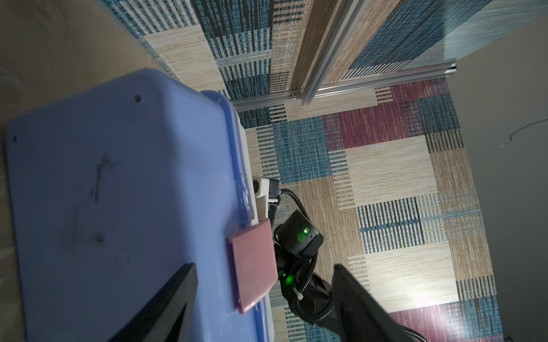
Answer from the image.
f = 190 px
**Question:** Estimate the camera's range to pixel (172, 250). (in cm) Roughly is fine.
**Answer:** 10 centimetres

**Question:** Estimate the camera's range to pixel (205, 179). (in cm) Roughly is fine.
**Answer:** 12 centimetres

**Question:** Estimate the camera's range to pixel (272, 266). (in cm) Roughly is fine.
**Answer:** 16 centimetres

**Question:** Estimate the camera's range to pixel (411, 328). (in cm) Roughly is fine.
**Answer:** 66 centimetres

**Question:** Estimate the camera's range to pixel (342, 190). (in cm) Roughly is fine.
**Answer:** 70 centimetres

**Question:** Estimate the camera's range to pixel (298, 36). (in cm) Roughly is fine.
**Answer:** 45 centimetres

